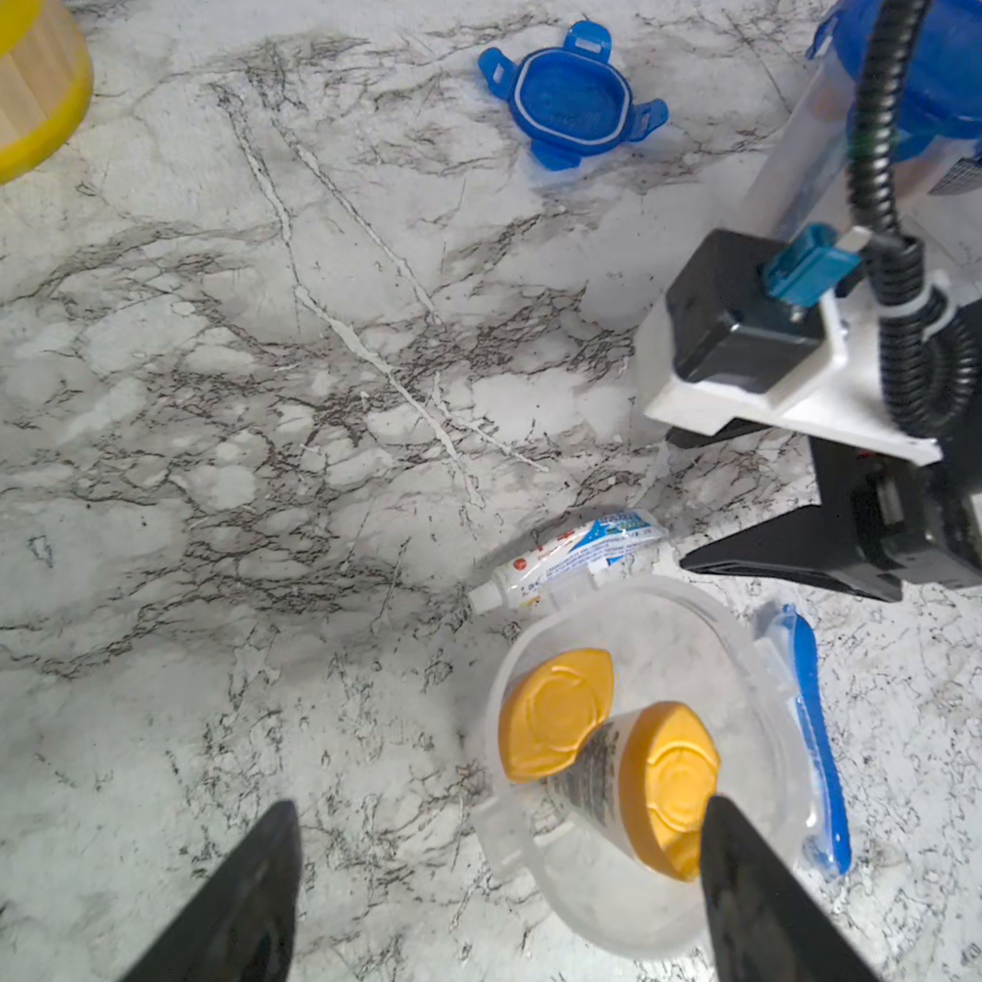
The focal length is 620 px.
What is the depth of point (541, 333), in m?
0.34
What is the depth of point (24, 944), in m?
0.23
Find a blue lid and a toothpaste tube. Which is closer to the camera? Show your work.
Blue lid: at (963, 91), depth ≈ 24.2 cm
Toothpaste tube: at (582, 552), depth ≈ 29.3 cm
Compare the depths: 24.2 < 29.3
Closer: blue lid
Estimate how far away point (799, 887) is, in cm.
7.4
